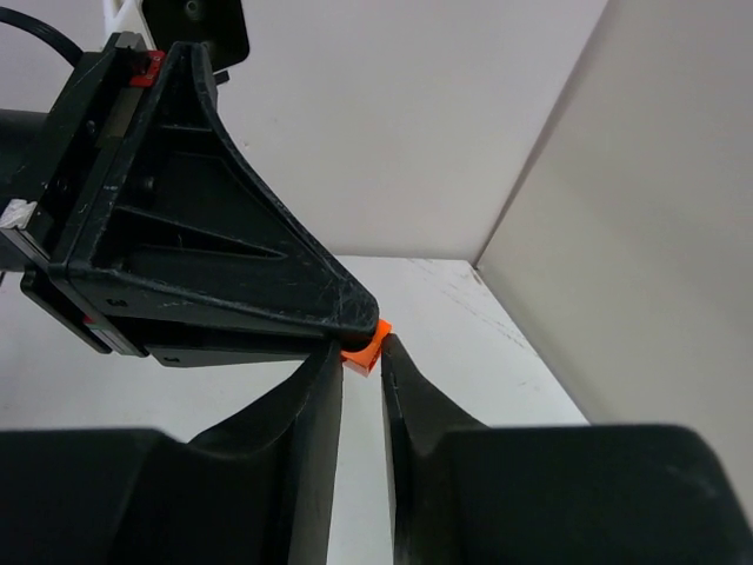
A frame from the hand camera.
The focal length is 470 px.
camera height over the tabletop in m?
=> 0.423
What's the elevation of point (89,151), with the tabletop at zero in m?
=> 0.353
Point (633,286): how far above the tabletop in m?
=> 0.162
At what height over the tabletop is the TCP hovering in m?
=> 0.321
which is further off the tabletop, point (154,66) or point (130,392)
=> point (154,66)
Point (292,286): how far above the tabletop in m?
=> 0.336
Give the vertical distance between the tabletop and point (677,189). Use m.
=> 0.289
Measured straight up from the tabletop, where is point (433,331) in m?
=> 0.000
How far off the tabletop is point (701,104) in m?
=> 0.379
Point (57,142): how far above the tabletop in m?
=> 0.358
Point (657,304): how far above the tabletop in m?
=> 0.167
